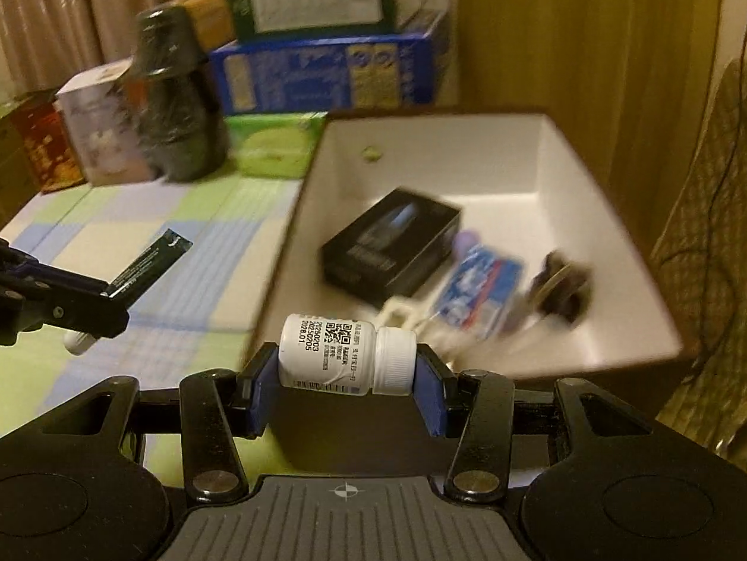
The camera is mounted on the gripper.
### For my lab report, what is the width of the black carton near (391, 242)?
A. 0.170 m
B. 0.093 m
B

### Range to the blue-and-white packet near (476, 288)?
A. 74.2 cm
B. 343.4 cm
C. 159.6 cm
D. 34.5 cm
D

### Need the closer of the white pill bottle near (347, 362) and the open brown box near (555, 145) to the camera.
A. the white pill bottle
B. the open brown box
A

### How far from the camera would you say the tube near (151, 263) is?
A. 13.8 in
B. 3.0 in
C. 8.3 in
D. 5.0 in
C

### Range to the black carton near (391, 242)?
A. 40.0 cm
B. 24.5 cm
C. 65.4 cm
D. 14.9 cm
A

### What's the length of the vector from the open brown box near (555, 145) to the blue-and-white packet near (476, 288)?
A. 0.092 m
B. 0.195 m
B

